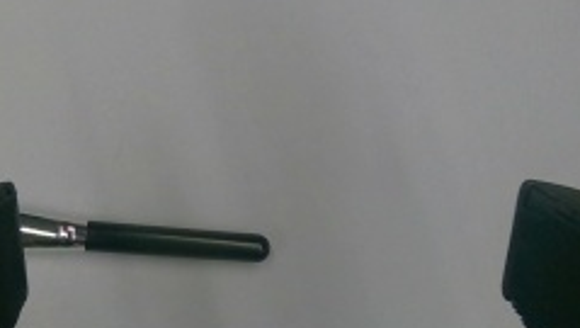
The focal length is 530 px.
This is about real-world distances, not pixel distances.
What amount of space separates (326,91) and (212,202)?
0.246 feet

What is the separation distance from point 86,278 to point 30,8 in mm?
114

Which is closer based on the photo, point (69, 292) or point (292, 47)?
point (69, 292)

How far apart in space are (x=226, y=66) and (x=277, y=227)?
2.92 inches

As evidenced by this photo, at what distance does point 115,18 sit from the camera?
219 mm

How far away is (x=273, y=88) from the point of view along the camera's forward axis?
0.785 feet

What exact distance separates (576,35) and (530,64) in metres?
0.035

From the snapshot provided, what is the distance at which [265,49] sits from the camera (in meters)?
0.241

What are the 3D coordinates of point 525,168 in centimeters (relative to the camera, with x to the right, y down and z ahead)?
(11.5, 0.2, 27.9)

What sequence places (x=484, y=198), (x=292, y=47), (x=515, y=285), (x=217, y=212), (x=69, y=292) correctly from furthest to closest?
(x=484, y=198)
(x=292, y=47)
(x=217, y=212)
(x=69, y=292)
(x=515, y=285)

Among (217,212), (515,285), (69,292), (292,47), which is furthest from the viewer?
(292,47)

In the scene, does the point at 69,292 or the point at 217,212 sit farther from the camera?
the point at 217,212

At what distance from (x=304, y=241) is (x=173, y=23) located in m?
0.112

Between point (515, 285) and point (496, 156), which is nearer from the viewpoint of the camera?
point (515, 285)

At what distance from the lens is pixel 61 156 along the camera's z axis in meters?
0.203

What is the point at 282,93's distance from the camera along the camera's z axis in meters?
0.241

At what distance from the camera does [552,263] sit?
8.5 cm

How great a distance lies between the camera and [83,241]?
0.648 ft

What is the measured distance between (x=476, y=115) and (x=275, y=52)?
0.349 ft

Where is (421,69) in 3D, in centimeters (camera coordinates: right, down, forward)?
(6.2, -4.6, 26.7)

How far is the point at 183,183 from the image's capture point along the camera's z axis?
21.9 cm

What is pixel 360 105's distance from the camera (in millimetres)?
253

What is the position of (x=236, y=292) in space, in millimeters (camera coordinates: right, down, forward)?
(-23, 54, 220)
